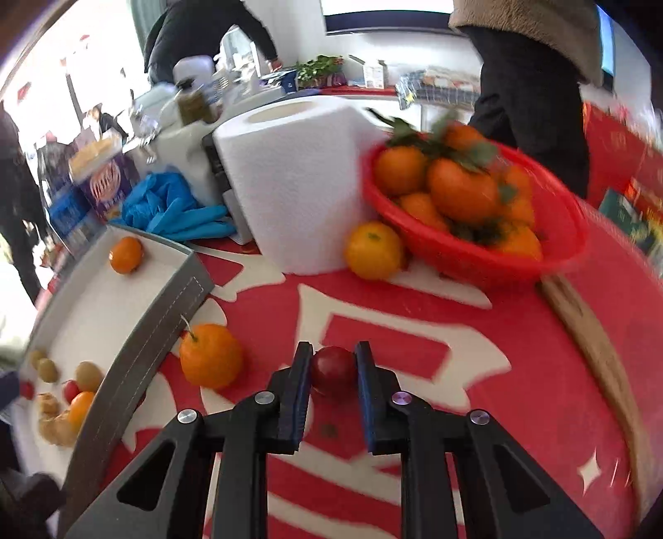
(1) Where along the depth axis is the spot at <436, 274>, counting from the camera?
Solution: 0.156m
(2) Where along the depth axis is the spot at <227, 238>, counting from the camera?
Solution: 0.207m
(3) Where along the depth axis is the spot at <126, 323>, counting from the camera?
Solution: 0.159m
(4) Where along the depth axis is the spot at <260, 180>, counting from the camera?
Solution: 0.123m
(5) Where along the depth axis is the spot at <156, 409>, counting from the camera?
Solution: 0.118m
